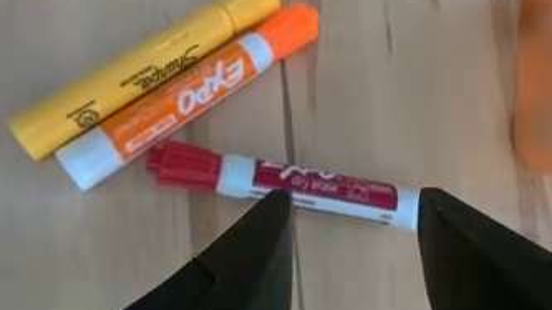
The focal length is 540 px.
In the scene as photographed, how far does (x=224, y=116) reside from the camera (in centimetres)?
23.4

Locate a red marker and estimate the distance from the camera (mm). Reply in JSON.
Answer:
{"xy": [277, 176], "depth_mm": 220}

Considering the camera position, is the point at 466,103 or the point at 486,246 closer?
the point at 486,246

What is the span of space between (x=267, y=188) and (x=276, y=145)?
2.7 centimetres

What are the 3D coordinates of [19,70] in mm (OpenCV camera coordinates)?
(-99, -33, 214)

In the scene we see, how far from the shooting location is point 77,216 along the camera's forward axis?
21.5cm

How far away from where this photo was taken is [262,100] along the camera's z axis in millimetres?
239

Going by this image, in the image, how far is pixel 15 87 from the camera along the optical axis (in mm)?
213

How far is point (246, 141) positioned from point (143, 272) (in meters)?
0.067

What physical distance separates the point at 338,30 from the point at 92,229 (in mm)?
139

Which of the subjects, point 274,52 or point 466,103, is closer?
point 274,52

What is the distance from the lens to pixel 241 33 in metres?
0.228

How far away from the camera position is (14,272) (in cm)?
20.7

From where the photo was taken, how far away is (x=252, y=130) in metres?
0.236

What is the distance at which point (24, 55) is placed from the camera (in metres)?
0.215

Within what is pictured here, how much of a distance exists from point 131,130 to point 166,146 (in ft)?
0.049

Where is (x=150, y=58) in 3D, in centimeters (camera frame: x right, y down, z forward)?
(-4.9, -3.8, 21.1)

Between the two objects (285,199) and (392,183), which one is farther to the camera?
(392,183)
